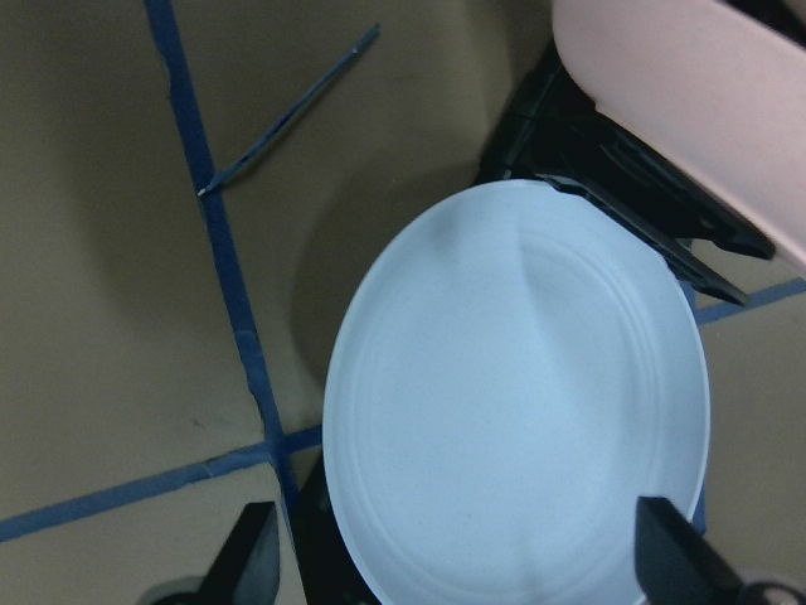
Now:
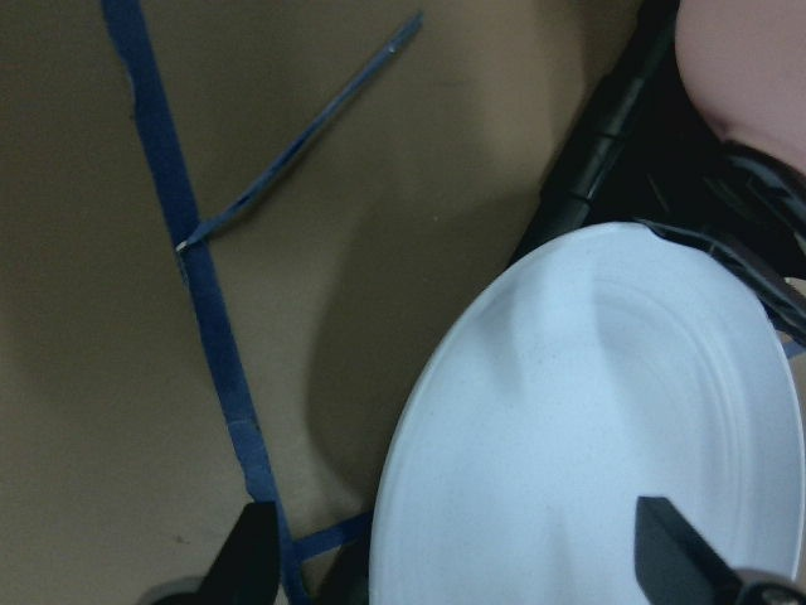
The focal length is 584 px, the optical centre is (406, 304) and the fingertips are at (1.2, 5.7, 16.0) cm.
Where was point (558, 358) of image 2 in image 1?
[489, 290]
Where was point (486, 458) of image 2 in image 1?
[422, 359]
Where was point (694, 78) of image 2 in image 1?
[566, 65]
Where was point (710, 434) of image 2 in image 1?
[630, 368]
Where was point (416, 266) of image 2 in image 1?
[379, 217]
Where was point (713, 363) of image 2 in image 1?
[629, 307]
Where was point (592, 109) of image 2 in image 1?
[517, 98]
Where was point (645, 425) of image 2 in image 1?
[567, 352]
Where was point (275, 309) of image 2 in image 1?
[271, 245]
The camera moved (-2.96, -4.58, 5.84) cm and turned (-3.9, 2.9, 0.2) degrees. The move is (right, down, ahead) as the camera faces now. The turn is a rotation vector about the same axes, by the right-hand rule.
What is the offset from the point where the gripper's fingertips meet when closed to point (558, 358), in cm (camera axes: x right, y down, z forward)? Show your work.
In image 1: (489, 290)
Lens distortion: small
Without the rotation = (489, 290) rotated by (3.9, -2.9, -0.2) degrees = (459, 250)
Shift in y = 250 − 358 = -108 px
Pixels from centre = 250 − 304 = -54 px
Depth = (focal length × move down − pixels from centre × move ahead) ÷ shift = (584 × (-4.58) − (-54) × 5.84) ÷ (-108) = (-2674.72 − (-315.36)) ÷ (-108) = -2359.36 ÷ (-108) = 21.8 cm
Right of the camera = (x − centre x) × depth ÷ focal length = (558 − 406) × 21.8 ÷ 584 = 5.7 cm
Down from the camera = (y − centre y) × depth ÷ focal length = (358 − 304) × 21.8 ÷ 584 = 2.0 cm
From the fingertips = (right, down, depth) − fingertips = (5.7, 2.0, 21.8) − (1.2, 5.7, 16.0) = (4.5, -3.7, 5.8) cm
Is that point where the fingertips would close? no
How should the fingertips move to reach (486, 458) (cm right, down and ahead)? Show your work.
In image 1: (422, 359)
Lens distortion: small
Without the rotation = (422, 359) rotated by (3.9, -2.9, -0.2) degrees = (393, 319)
Shift in y = 319 − 458 = -139 px
Pixels from centre = 319 − 304 = 15 px
Depth = (focal length × move down − pixels from centre × move ahead) ÷ shift = (584 × (-4.58) − 15 × 5.84) ÷ (-139) = (-2674.72 − 87.6) ÷ (-139) = -2762.32 ÷ (-139) = 19.9 cm
Right of the camera = (x − centre x) × depth ÷ focal length = (486 − 406) × 19.9 ÷ 584 = 2.7 cm
Down from the camera = (y − centre y) × depth ÷ focal length = (458 − 304) × 19.9 ÷ 584 = 5.2 cm
From the fingertips = (right, down, depth) − fingertips = (2.7, 5.2, 19.9) − (1.2, 5.7, 16.0) = (1.5, -0.5, 3.9) cm
Is that point where the fingertips would close? no
